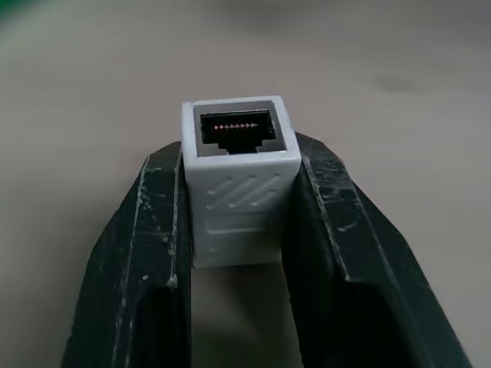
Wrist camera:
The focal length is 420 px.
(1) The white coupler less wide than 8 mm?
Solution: No
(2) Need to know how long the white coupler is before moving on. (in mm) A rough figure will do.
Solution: 35
